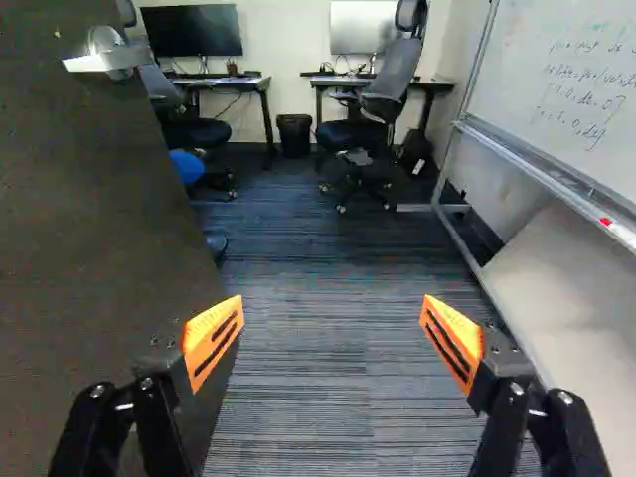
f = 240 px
[INFO] measured depth of the spot at pixel (541, 424) (cm): 10.0
[INFO] estimated depth of the bin at (295, 134) (cm): 251.8
[INFO] farthest of the spot at pixel (447, 215) and the door handle at (103, 60): spot at pixel (447, 215)
[INFO] the spot at pixel (424, 415) range from camera (cm): 83.2
[INFO] the spot at pixel (333, 103) camera depth (cm): 252.8
[INFO] nearer to lens (the spot at pixel (89, 50) / the spot at pixel (183, 94)): spot at pixel (89, 50)
[INFO] the spot at pixel (105, 132) distance from viewpoint (cm): 39.6
[INFO] straight-line distance the bin at (295, 134) to the door handle at (103, 60) (cm): 237.0
